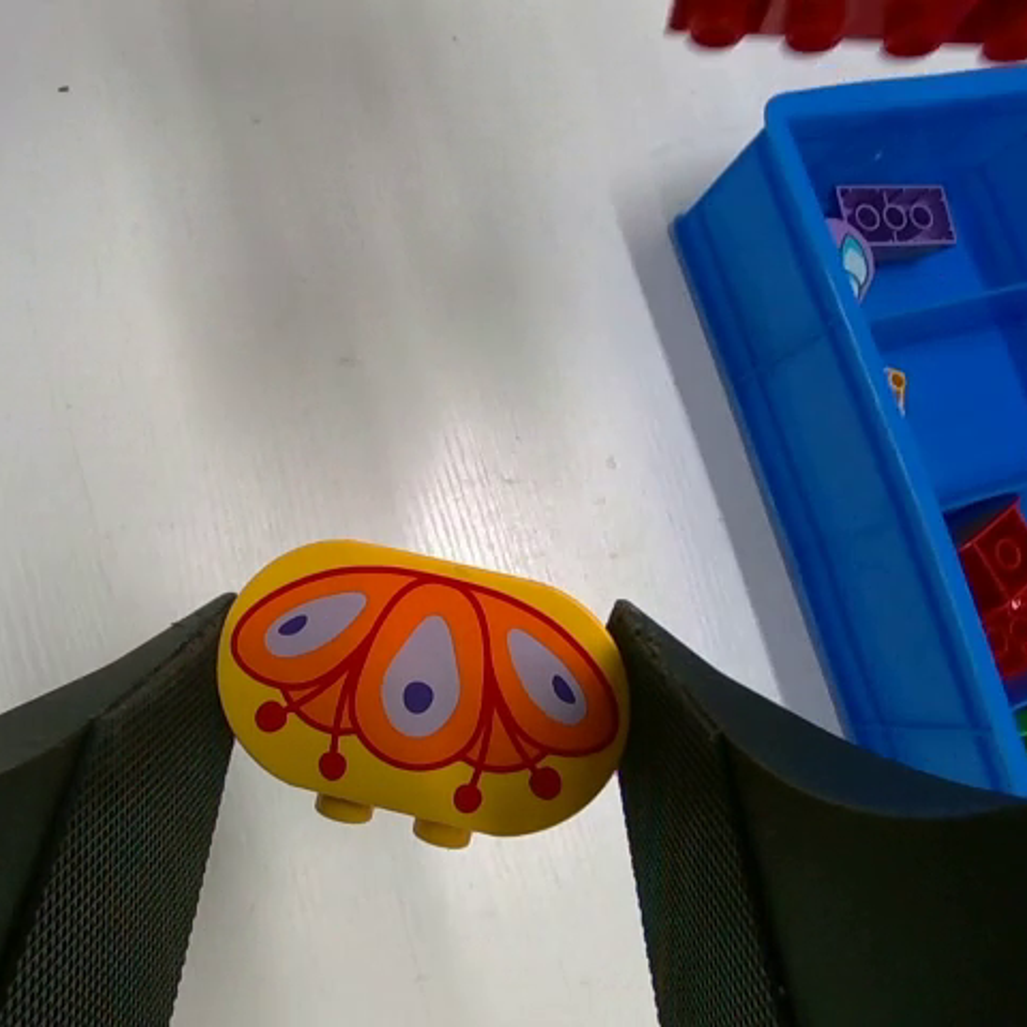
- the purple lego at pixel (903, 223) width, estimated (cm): 4
